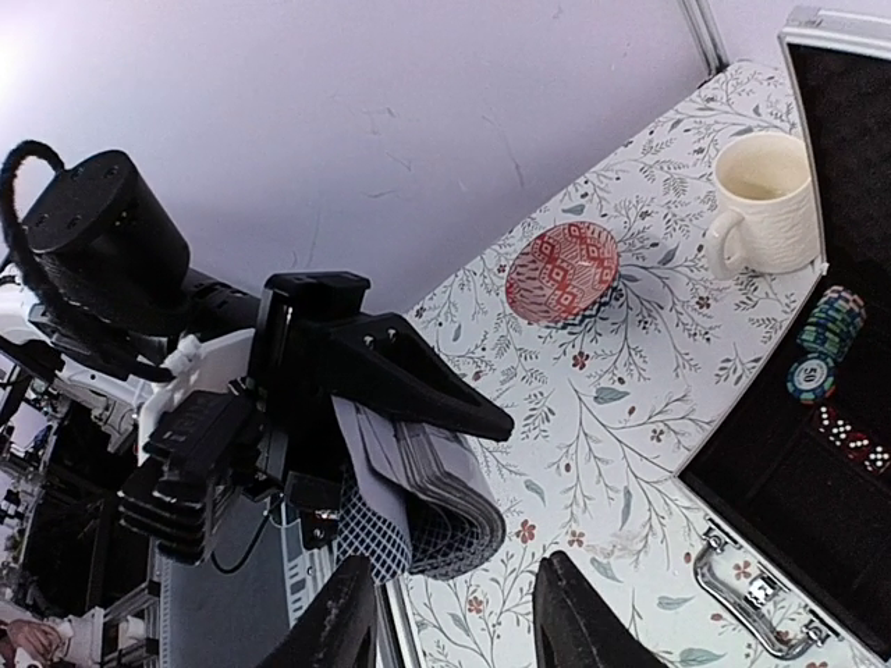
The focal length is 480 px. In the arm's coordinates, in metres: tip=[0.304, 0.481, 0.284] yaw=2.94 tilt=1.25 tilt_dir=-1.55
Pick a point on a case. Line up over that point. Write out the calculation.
Case: at (787, 500)
Going straight down, the gripper lands at: (676, 622)
Error right in the picture ≈ 0.095 m
Error up in the picture ≈ 0.055 m
Picture right, in the arm's axes = (cos(yaw), sin(yaw)) = (cos(2.94), sin(2.94)) = (-0.980, 0.200)
Picture up, in the arm's axes = (-sin(yaw), cos(yaw)) = (-0.200, -0.980)
Move = error right × picture right + error up × picture up = 0.095 × (-0.980, 0.200) + 0.055 × (-0.200, -0.980) = (-0.104, -0.035) m
Target = tip + move = (0.304, 0.481) + (-0.104, -0.035) = (0.200, 0.446) m
Distance to move = √((-0.104)² + (-0.035)²) = 0.110 m
Lined up before the move (within 0.02 m)? 0.110 ≥ 0.02, so no
